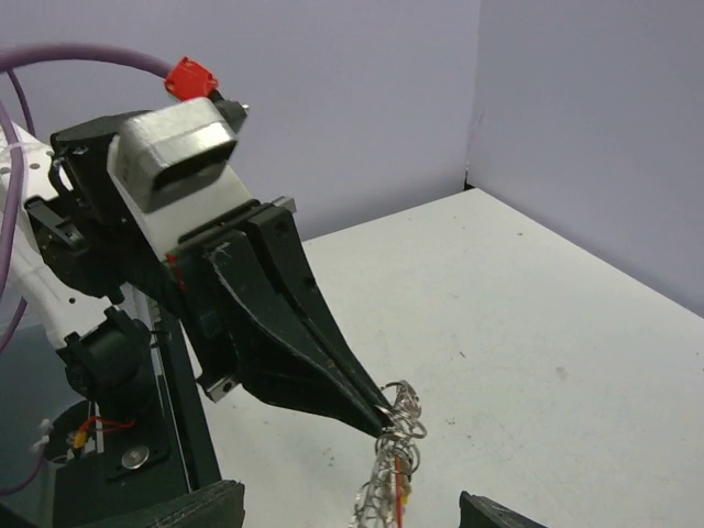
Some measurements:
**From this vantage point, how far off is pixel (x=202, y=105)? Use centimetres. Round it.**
Looking through the camera, pixel (x=202, y=105) is about 16 cm away.

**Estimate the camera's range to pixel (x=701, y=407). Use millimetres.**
Looking through the camera, pixel (x=701, y=407) is about 485 mm away.

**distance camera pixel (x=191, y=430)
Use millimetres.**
The range from the camera to pixel (x=191, y=430) is 511 mm.

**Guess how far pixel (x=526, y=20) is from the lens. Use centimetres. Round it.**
Looking through the camera, pixel (x=526, y=20) is about 74 cm away.

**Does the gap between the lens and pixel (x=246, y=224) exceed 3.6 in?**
Yes

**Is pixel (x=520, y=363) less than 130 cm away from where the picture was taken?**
Yes

